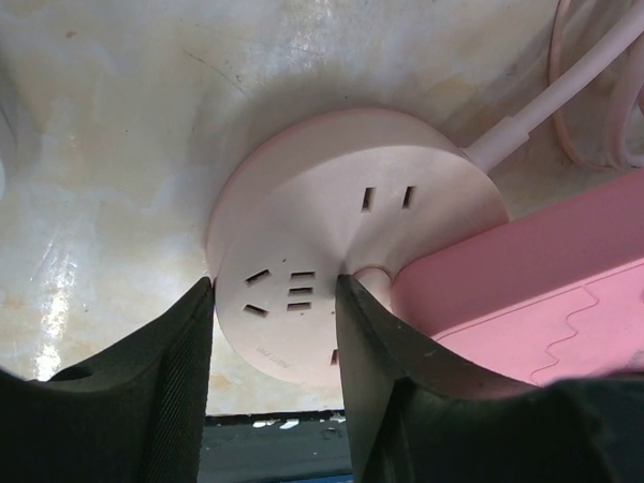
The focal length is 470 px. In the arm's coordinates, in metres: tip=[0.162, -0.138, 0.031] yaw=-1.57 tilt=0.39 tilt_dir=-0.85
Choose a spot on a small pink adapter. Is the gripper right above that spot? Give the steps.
Small pink adapter: at (575, 294)
Going straight down, the gripper lands at: (278, 285)
Gap right in the image ≈ 0.065 m
Gap up in the image ≈ 0.020 m
Image right, in the arm's axes = (cos(yaw), sin(yaw)) = (cos(-1.57), sin(-1.57)) = (0.001, -1.000)
Image up, in the arm's axes = (-sin(yaw), cos(yaw)) = (1.000, 0.001)
Move = gap right * image right + gap up * image up = 0.065 * (0.001, -1.000) + 0.020 * (1.000, 0.001) = (0.020, -0.065) m
Target = tip + move = (0.162, -0.138) + (0.020, -0.065) = (0.182, -0.203) m
Length of the move = sqrt(0.020^2 + (-0.065)^2) = 0.068 m
Lined up (within 0.02 m)? 0.068 >= 0.02, so no
